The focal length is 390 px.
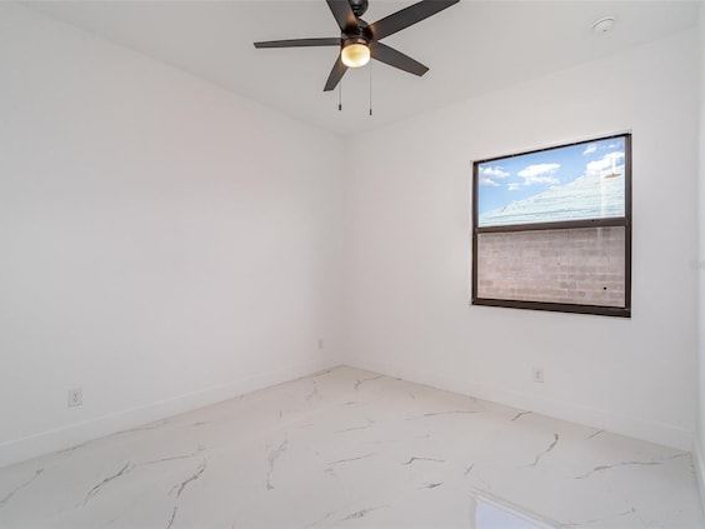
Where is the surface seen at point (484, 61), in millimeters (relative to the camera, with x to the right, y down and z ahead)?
(1009, -1561, 3094)

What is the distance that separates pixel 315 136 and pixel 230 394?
9.36ft

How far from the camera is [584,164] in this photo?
3217 mm

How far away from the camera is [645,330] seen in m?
2.88

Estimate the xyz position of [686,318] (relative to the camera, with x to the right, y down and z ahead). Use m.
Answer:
(2.22, 0.36, 2.74)

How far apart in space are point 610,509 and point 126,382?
123 inches

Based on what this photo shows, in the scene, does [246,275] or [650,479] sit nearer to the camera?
[650,479]

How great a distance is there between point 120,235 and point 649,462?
3.86 meters

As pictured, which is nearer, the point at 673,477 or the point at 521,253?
the point at 673,477

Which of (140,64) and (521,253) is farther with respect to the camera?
(521,253)

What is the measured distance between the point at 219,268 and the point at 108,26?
6.30 feet

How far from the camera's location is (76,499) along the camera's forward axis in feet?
6.60

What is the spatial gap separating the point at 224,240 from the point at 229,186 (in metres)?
0.49

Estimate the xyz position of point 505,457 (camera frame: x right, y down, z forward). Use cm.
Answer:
(98, 124, 260)

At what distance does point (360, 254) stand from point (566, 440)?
265 centimetres

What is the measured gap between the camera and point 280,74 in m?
3.24

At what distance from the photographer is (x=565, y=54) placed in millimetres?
3007

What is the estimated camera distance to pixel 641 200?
115 inches

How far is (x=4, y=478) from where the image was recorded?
2171 mm

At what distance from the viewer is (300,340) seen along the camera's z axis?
425cm

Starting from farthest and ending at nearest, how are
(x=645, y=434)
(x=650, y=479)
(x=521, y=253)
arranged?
(x=521, y=253), (x=645, y=434), (x=650, y=479)

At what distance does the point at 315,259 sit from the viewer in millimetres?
4441

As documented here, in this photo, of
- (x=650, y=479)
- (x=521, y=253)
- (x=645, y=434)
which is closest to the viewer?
(x=650, y=479)
